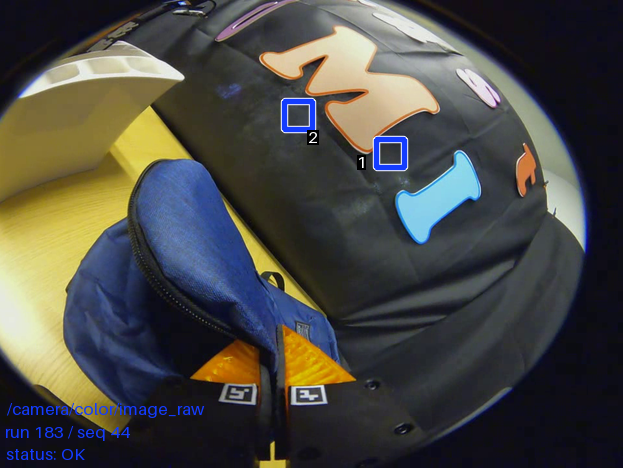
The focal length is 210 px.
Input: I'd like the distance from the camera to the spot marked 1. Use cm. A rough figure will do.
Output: 43 centimeters
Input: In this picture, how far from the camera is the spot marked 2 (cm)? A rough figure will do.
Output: 41 centimeters
